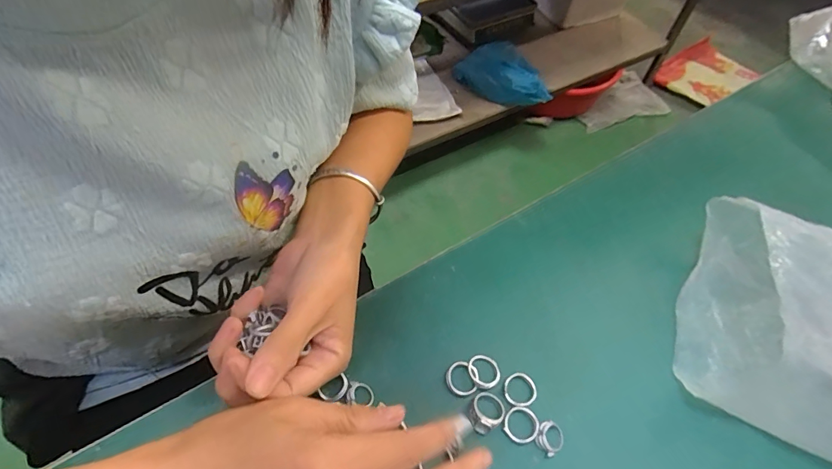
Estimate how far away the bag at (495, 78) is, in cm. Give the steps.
Edges: (451, 75), (539, 75)
Actual size ≈ 26.1 cm
Apparent size = 539 − 451 = 88 px
Focal length ≈ 420 px
Depth = focal length × actual size ÷ apparent size = 420 × 26.1 ÷ 88 = 124.6 cm
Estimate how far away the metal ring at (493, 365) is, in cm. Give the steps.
Edges: (484, 355), (484, 389)
Actual size ≈ 2.4 cm
Apparent size = 389 − 355 = 34 px
Depth = focal length × actual size ÷ apparent size = 420 × 2.4 ÷ 34 = 29.6 cm
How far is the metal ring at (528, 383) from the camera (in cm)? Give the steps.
Edges: (520, 372), (520, 406)
Actual size ≈ 2.3 cm
Apparent size = 406 − 372 = 34 px
Depth = focal length × actual size ÷ apparent size = 420 × 2.3 ÷ 34 = 28.4 cm
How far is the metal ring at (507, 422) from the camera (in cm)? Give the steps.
Edges: (521, 407), (521, 444)
Actual size ≈ 2.4 cm
Apparent size = 444 − 407 = 37 px
Depth = focal length × actual size ÷ apparent size = 420 × 2.4 ÷ 37 = 27.2 cm
